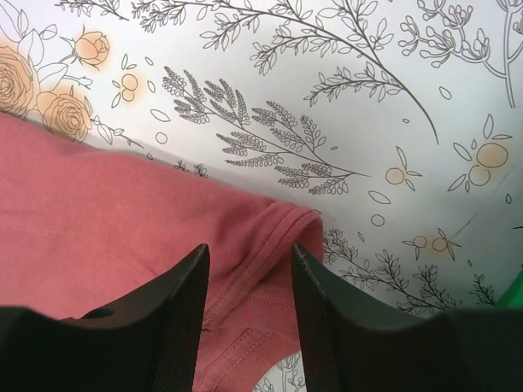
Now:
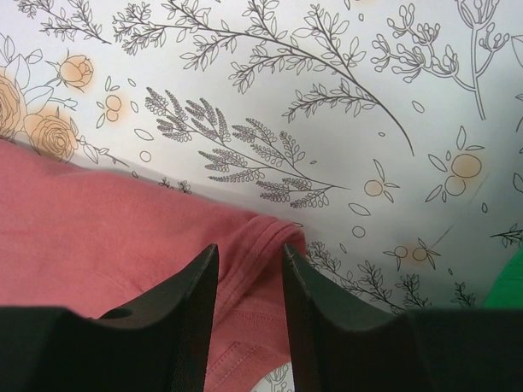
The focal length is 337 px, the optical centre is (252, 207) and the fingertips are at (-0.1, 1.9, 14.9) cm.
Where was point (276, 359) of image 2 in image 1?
[289, 347]
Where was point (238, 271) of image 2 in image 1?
[257, 257]
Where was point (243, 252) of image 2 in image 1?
[262, 239]
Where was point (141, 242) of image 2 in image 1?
[155, 226]
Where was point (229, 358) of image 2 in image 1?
[241, 344]
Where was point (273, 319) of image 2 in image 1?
[289, 307]
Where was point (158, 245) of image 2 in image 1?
[173, 229]
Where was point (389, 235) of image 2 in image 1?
[408, 224]
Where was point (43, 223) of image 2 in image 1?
[56, 203]
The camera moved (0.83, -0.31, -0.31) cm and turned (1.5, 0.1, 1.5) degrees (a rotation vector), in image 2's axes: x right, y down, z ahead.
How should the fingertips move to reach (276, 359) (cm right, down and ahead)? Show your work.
Same point in image 1: (289, 347)
Lens distortion: small
Corrected for the turn = (289, 347) rotated by (-1.5, -0.1, -1.5) degrees = (293, 356)
Disparity in x = 293 − 276 = 17 px
Pixels from centre = 293 − 252 = 41 px
Depth = (focal length × move right − pixels from centre × move ahead) / disparity = (337 × 0.83 − 41 × (-0.31)) / 17 = (279.71 − (-12.71)) / 17 = 292.42 / 17 = 17.2 cm
Right of the camera = (x − centre x) × depth / focal length = (276 − 252) × 17.2 / 337 = 1.2 cm
Down from the camera = (y − centre y) × depth / focal length = (359 − 207) × 17.2 / 337 = 7.8 cm
From the fingertips = (right, down, depth) − fingertips = (1.2, 7.8, 17.2) − (-0.1, 1.9, 14.9) = (1.3, 5.9, 2.3) cm
Between the fingers? no
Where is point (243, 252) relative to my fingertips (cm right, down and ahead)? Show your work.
Same point in image 1: (262, 239)
Lens distortion: small
Corrected for the turn = (262, 239) rotated by (-1.5, -0.1, -1.5) degrees = (262, 248)
Disparity in x = 262 − 243 = 19 px
Pixels from centre = 262 − 252 = 10 px
Depth = (focal length × move right − pixels from centre × move ahead) / disparity = (337 × 0.83 − 10 × (-0.31)) / 19 = (279.71 − (-3.1)) / 19 = 282.81 / 19 = 14.9 cm
Right of the camera = (x − centre x) × depth / focal length = (243 − 252) × 14.9 / 337 = -0.4 cm
Down from the camera = (y − centre y) × depth / focal length = (252 − 207) × 14.9 / 337 = 2.0 cm
From the fingertips = (right, down, depth) − fingertips = (-0.4, 2.0, 14.9) − (-0.1, 1.9, 14.9) = (-0.3, 0.1, 0.0) cm
Between the fingers? yes
